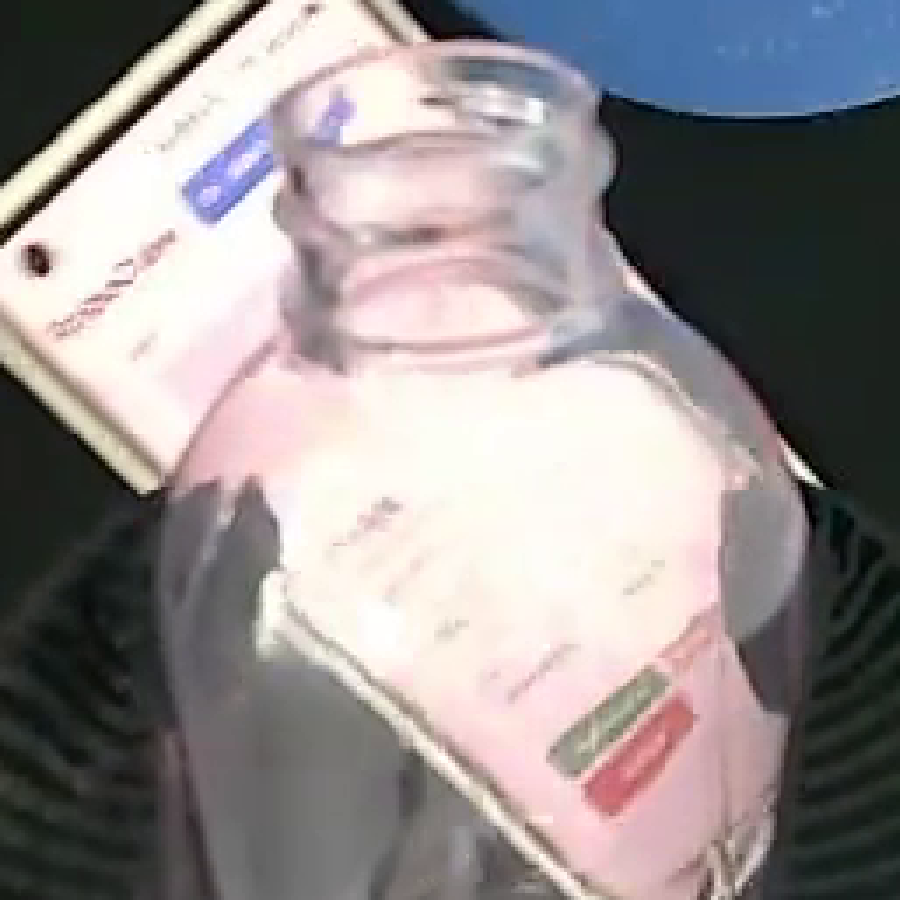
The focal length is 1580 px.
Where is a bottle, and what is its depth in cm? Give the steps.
Position in the image: (485, 548)
Edge pixels: (159, 602), (800, 602)
Size in the image = 800 - 159 = 641 px
Real size: about 4.5 cm
Distance from the camera = focal length * real size / size in the image = 1580 * 4.5 / 641 = 11.1 cm
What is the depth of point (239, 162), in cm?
23.5
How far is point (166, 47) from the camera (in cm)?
23.2
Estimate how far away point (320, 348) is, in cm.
10.6
